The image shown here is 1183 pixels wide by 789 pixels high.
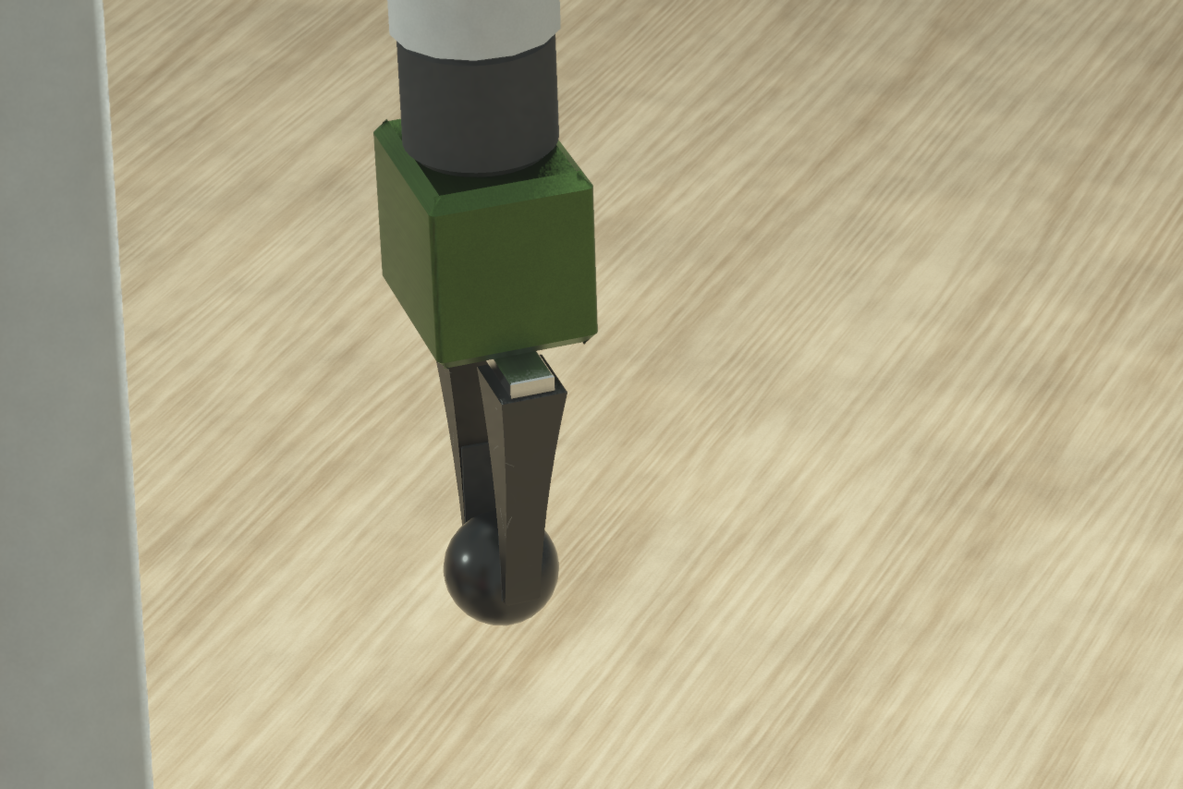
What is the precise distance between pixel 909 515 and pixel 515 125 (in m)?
0.508

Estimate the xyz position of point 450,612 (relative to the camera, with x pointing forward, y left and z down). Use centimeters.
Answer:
(166.4, 5.9, 9.0)

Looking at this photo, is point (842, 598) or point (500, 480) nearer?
point (500, 480)

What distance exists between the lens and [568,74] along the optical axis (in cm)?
214.1

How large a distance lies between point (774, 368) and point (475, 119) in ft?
1.974

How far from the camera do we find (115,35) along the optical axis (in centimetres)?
218.9

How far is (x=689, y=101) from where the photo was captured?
2.111 m

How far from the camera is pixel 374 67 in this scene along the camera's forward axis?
2150 millimetres

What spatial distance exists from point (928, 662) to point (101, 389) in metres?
0.772

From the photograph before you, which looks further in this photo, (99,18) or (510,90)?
(510,90)

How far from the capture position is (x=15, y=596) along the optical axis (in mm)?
916

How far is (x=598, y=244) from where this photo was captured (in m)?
1.963

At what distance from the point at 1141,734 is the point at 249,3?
2.759 ft

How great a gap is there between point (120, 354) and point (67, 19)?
0.090m

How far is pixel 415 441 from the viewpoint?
1791 mm

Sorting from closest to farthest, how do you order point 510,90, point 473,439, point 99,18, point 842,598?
point 99,18, point 510,90, point 473,439, point 842,598

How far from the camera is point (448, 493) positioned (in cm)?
175.0

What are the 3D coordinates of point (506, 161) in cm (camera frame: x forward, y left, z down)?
(127.5, 2.7, -7.4)

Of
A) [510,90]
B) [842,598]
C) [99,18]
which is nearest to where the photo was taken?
[99,18]

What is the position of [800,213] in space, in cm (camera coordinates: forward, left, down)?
(199.2, -10.4, -9.0)

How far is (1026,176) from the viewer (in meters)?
2.029

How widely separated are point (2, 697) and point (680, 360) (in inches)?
37.37
